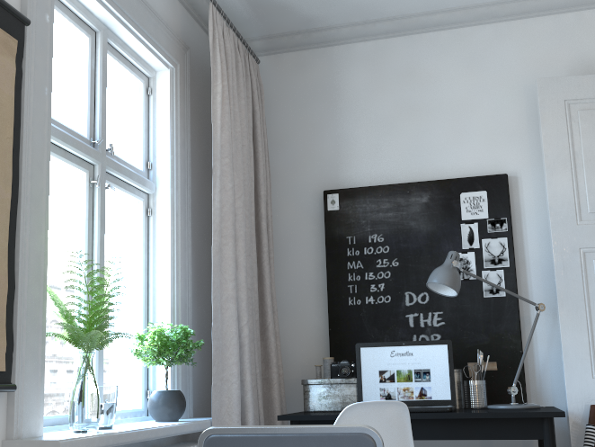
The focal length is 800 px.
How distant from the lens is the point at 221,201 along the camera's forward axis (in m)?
3.61

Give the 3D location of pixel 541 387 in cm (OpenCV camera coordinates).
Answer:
(118, 79, 391)

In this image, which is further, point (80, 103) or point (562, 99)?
point (562, 99)

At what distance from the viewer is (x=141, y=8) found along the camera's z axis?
338 cm

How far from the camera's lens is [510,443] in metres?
3.90

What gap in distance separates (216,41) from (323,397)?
5.72ft

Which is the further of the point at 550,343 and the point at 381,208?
the point at 381,208

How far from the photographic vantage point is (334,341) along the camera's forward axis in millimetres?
4131

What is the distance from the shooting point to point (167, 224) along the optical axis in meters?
3.56

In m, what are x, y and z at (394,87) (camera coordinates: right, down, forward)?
(0.52, -0.74, 4.37)

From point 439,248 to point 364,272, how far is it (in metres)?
0.40

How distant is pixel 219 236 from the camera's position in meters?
3.50

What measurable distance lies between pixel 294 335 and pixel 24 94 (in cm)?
223

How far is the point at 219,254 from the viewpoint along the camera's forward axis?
11.5 feet

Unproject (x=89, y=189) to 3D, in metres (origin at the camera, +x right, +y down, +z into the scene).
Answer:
(-0.80, -0.13, 3.04)

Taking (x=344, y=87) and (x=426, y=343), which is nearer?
(x=426, y=343)

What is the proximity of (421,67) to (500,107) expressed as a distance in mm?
476

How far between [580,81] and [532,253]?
2.87ft

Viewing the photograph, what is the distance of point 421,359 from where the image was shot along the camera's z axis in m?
3.69

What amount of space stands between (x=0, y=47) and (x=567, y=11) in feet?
9.93

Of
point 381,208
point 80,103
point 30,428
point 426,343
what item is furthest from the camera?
point 381,208

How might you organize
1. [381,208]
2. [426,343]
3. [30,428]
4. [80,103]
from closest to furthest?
[30,428] < [80,103] < [426,343] < [381,208]

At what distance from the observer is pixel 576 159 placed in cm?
393
